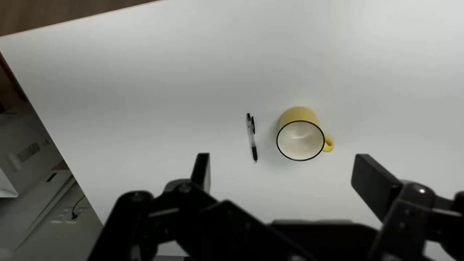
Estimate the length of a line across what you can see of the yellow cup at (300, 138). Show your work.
Physical size ≈ 11.5 cm
Edge pixels: (284, 112), (313, 157)
Apparent size = √((313 - 284)² + (157 - 112)²) = 54 px
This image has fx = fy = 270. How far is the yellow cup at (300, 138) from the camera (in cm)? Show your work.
Depth = focal length × physical size / apparent size = 270 × 11.5 / 54 = 57.5 cm
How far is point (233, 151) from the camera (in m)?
0.69
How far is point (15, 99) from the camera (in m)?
1.64
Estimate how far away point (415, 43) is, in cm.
49.9
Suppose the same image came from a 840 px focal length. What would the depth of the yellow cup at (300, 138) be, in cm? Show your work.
Depth = focal length × physical size / apparent size = 840 × 11.5 / 54 = 178.9 cm
